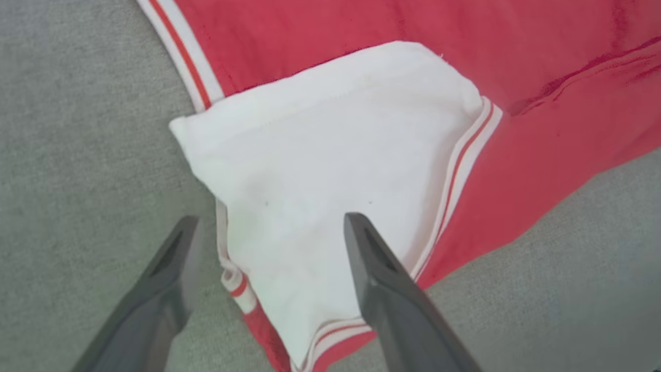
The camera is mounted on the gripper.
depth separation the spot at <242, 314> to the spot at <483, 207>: 44 millimeters.
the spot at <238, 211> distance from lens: 166 millimeters.
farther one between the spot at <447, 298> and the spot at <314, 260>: The spot at <447, 298>.
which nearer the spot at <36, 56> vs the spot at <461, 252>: The spot at <36, 56>.
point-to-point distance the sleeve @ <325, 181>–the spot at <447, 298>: 99 millimeters.
